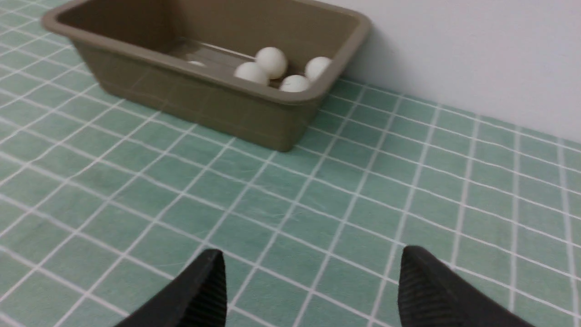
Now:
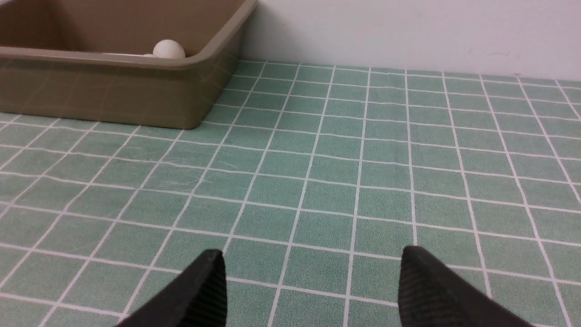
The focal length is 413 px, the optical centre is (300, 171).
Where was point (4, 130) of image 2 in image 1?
[108, 114]
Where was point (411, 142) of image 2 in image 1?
[516, 223]
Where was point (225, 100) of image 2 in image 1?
[321, 124]
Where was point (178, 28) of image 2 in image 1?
[285, 36]
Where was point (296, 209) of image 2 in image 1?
[381, 277]
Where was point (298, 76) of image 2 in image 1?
[399, 110]
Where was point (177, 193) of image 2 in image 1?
[264, 225]
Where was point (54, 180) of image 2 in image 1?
[149, 182]
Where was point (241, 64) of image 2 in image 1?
[340, 84]
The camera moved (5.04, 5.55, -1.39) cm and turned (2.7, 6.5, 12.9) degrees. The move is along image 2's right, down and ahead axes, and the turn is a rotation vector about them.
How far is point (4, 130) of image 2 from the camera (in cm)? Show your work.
In image 1: (108, 114)
Lens distortion: small
Corrected for the turn = (108, 114) rotated by (-2.7, -6.5, -12.9) degrees = (42, 183)
Shift in y = 183 - 130 = 53 px
Pixels from centre = 183 - 171 = 12 px
Depth = (focal length * move down - pixels from centre * move ahead) / shift = (413 * 5.55 - 12 * (-1.39)) / 53 = (2292.15 - (-16.68)) / 53 = 2308.83 / 53 = 43.6 cm
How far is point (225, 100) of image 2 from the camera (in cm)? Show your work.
In image 1: (321, 124)
Lens distortion: small
Corrected for the turn = (321, 124) rotated by (-2.7, -6.5, -12.9) degrees = (266, 145)
Shift in y = 145 - 100 = 45 px
Pixels from centre = 145 - 171 = -26 px
Depth = (focal length * move down - pixels from centre * move ahead) / shift = (413 * 5.55 - (-26) * (-1.39)) / 45 = (2292.15 - 36.14) / 45 = 2256.01 / 45 = 50.1 cm
